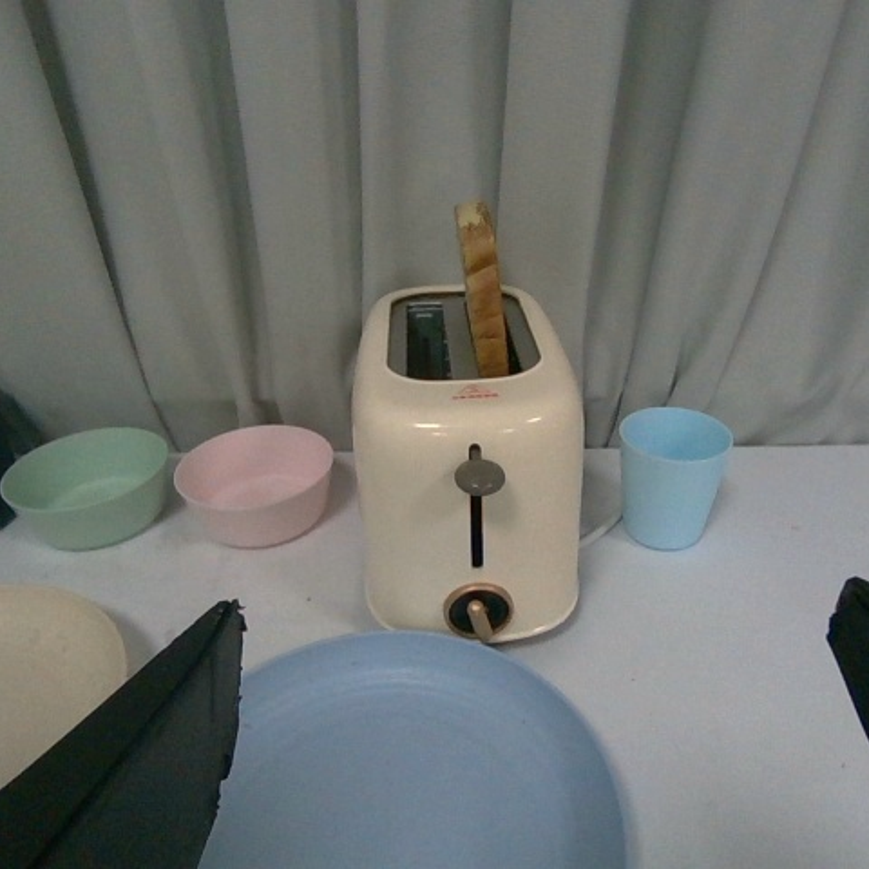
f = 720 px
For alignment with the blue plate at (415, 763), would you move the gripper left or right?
Left
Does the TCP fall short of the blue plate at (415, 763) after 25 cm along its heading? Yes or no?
No
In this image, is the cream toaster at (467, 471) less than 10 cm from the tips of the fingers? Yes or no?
No
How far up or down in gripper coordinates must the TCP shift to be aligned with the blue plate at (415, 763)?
Down by 25.3 cm
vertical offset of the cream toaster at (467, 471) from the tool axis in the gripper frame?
Down by 11.9 cm
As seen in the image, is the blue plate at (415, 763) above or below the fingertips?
Below
